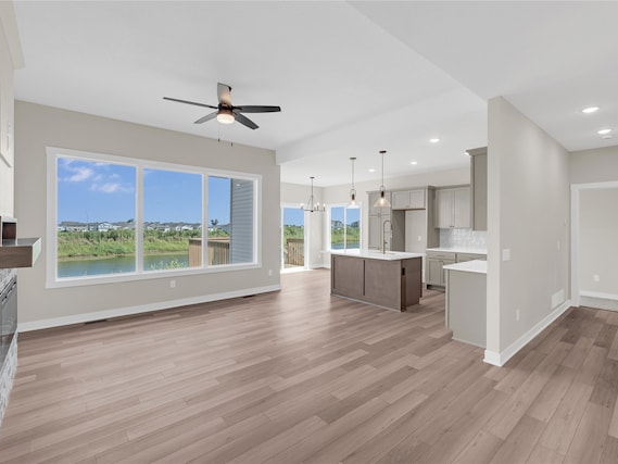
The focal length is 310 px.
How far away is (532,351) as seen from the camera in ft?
11.0

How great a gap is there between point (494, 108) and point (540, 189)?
1578 millimetres

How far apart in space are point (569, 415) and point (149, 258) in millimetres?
5531

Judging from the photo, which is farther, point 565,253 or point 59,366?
point 565,253

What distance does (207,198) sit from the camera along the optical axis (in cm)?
591

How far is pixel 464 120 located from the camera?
386cm

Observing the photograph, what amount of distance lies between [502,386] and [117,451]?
2918mm

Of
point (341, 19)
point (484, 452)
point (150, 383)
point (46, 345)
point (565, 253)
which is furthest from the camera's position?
point (565, 253)

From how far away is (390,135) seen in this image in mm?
4362

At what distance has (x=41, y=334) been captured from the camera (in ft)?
13.5

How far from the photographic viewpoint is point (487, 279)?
3210 mm

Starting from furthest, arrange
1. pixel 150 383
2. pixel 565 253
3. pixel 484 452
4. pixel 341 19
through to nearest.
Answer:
pixel 565 253, pixel 150 383, pixel 341 19, pixel 484 452

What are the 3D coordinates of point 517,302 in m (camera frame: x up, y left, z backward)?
(-0.78, -2.31, -3.39)

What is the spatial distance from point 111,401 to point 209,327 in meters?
1.77

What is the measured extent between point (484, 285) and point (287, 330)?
8.09 feet

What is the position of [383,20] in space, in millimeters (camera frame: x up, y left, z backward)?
(1369, -488, -2014)

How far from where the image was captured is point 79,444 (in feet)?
6.71

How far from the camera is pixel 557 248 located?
4.57 m

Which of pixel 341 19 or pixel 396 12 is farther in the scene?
pixel 341 19

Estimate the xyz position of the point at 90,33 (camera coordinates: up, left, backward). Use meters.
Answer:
(1.64, 1.79, -2.67)

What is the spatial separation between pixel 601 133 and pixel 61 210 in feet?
24.7

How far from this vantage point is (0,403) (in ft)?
7.46
